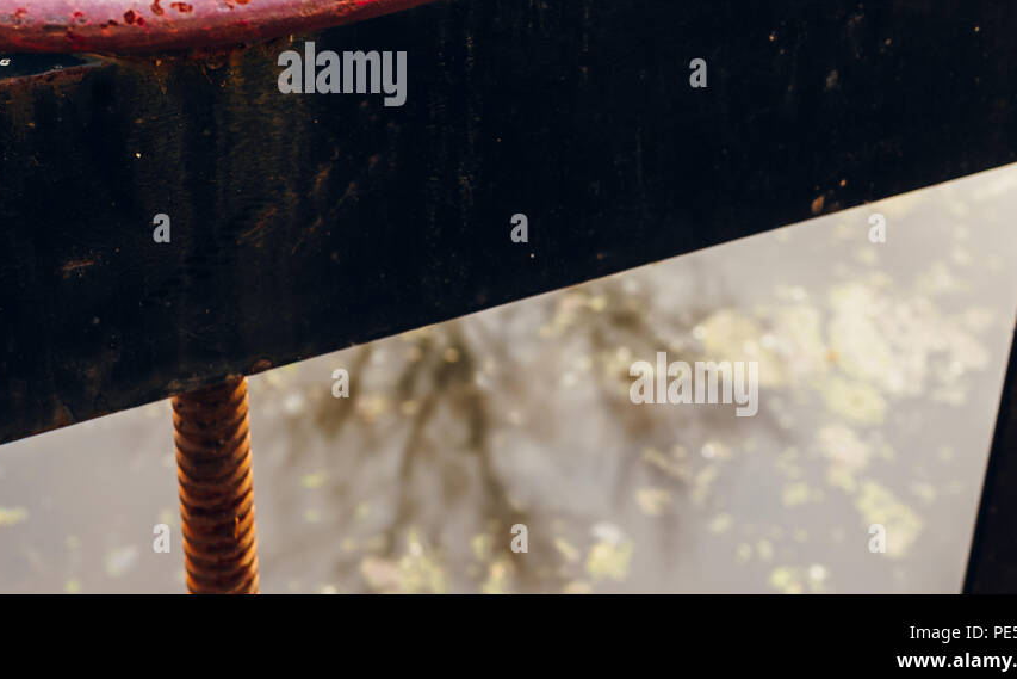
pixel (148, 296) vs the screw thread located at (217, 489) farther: The screw thread located at (217, 489).
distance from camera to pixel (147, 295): 963 mm.
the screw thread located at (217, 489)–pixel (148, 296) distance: 204 mm.
